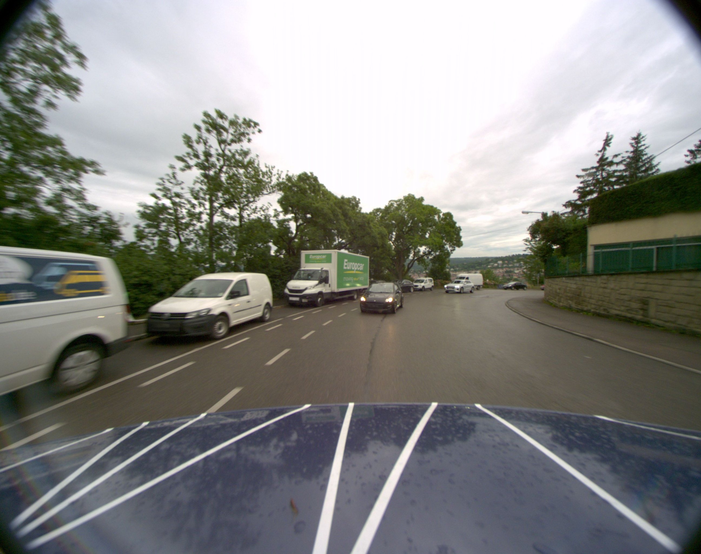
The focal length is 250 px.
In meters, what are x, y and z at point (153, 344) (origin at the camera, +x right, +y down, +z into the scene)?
(-5.13, 1.67, 6.38)

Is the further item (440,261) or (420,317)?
(440,261)

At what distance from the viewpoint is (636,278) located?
327 inches

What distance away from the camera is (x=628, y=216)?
36.8 ft

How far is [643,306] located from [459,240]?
31734 mm

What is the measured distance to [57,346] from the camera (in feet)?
10.4

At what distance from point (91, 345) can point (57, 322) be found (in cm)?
56

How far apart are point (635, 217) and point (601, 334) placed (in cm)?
677

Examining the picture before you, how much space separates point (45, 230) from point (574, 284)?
1977cm

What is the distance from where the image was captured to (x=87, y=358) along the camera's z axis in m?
3.65

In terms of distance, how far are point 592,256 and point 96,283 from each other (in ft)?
63.4

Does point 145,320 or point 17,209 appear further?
point 17,209

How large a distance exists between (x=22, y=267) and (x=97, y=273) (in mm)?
899

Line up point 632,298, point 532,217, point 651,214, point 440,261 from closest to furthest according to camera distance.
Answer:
point 632,298 → point 651,214 → point 532,217 → point 440,261

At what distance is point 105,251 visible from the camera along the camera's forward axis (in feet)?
26.9

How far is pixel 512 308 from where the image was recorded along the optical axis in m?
17.7

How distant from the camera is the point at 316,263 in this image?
1535 centimetres

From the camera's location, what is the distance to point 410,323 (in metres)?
10.3

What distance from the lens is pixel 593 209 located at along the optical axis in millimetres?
12984

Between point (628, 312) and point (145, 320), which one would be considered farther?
point (628, 312)

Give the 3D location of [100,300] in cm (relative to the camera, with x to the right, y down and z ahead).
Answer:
(-391, 32, 383)

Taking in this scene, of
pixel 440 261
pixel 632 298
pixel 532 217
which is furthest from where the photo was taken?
pixel 440 261

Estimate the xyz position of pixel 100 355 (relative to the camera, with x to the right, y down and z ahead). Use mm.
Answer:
(-3814, 1147, 3736)
